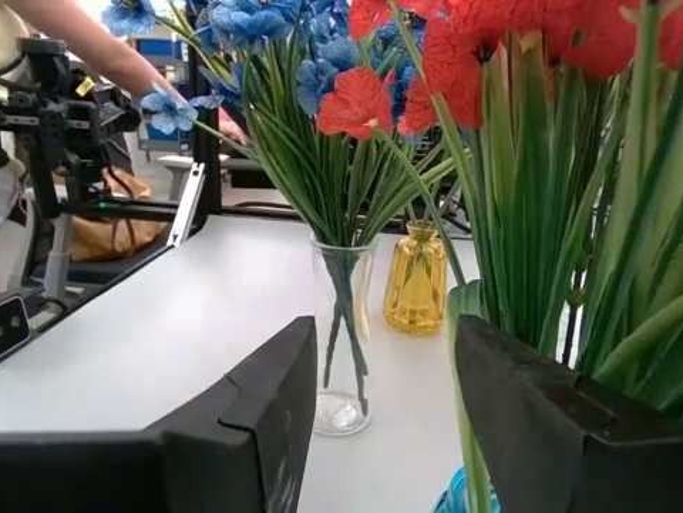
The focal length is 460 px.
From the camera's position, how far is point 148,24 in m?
0.229

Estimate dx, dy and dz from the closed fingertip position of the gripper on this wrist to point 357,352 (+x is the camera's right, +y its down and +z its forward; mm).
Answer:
(1, 49, 217)

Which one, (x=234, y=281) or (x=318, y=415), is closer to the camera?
(x=318, y=415)

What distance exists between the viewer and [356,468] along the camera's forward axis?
298mm

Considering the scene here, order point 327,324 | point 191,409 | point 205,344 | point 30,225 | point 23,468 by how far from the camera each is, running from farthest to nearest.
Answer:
point 30,225 > point 205,344 > point 327,324 > point 191,409 > point 23,468

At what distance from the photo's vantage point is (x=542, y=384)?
0.070 m

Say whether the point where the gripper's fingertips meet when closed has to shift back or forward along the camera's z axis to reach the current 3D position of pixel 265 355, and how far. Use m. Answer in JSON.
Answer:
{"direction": "back", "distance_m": 0.027}

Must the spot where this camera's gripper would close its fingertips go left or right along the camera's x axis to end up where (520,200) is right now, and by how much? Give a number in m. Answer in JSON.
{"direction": "right", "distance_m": 0.028}

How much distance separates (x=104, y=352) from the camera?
1.360ft

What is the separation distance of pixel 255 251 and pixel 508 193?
0.589 metres

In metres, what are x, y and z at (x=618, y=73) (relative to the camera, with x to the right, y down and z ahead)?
(0.051, -0.034, 0.085)

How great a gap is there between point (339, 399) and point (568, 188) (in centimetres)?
29.9

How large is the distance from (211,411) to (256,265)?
56.6 centimetres

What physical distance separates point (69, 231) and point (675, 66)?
1.485 metres

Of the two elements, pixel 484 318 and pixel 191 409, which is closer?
pixel 191 409

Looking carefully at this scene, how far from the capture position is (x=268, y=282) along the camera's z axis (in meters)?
0.568

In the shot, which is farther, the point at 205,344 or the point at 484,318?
the point at 205,344

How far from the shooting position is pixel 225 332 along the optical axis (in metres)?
0.457

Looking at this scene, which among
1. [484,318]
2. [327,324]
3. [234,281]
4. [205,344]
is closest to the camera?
[484,318]

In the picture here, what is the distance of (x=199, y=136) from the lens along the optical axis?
2.462 ft

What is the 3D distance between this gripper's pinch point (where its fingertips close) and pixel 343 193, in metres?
0.180

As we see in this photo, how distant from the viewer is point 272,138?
0.256 metres

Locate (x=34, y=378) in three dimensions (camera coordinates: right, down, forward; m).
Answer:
(-0.251, 0.099, 0.373)

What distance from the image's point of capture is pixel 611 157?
86mm

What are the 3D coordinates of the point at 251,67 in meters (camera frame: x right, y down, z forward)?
(-0.045, -0.093, 0.228)
